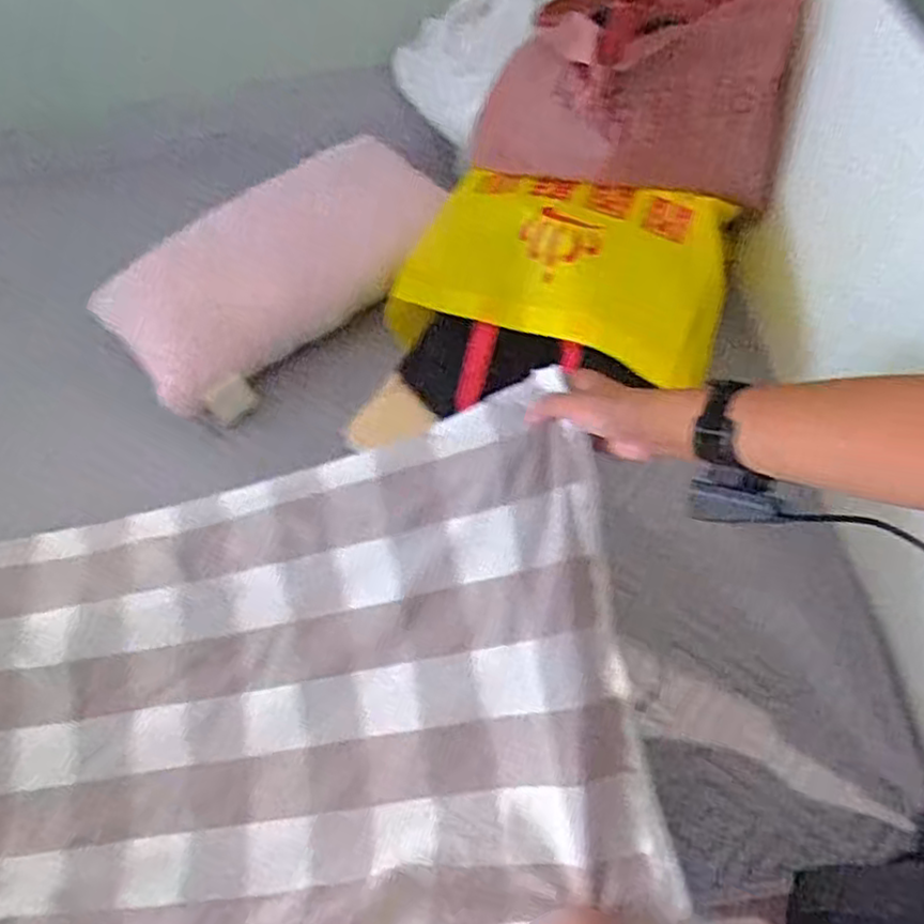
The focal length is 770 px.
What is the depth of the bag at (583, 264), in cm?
92.3
